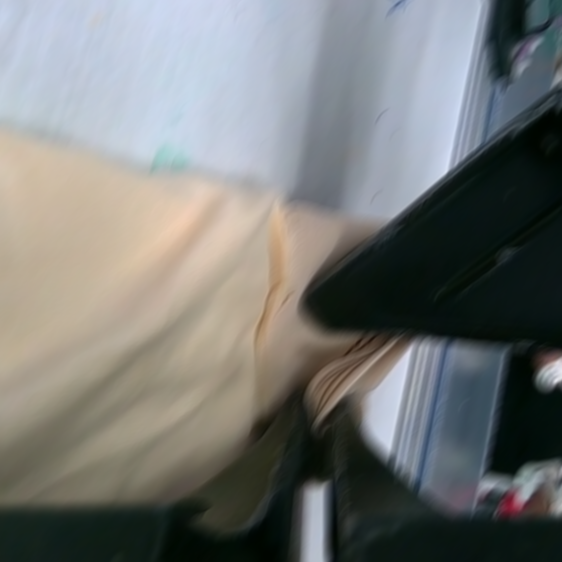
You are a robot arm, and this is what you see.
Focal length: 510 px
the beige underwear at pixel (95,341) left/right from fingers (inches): left 1.3
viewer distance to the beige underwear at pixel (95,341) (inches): 3.3
